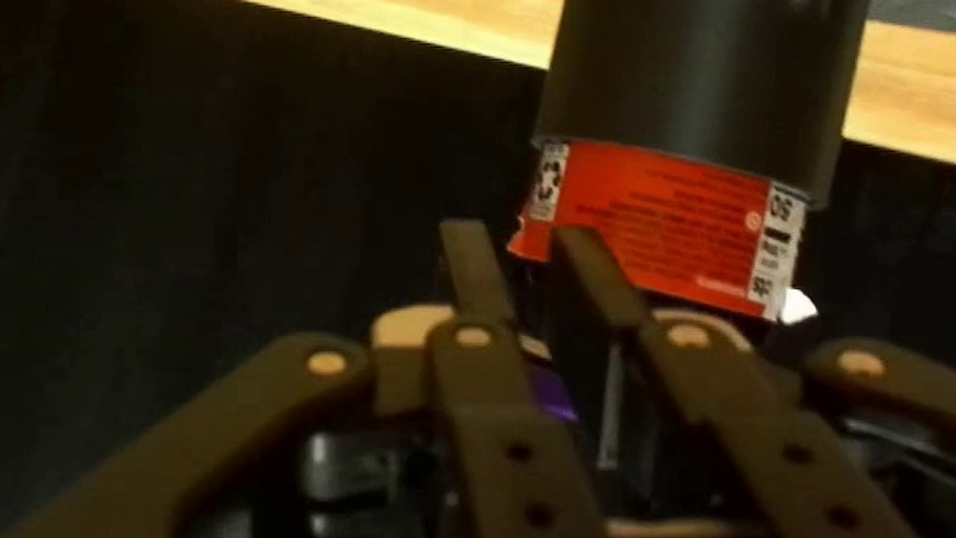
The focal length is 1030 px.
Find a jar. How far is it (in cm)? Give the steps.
Location: (664, 226)
Edges: (532, 190), (795, 257)
Apparent size = sqrt((795 - 532)^2 + (257 - 190)^2) = 271 px
Actual size: about 6.8 cm
Depth = focal length * actual size / apparent size = 1030 * 6.8 / 271 = 25.8 cm
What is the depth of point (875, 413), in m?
0.115
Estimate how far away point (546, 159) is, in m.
0.282
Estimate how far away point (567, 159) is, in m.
0.272
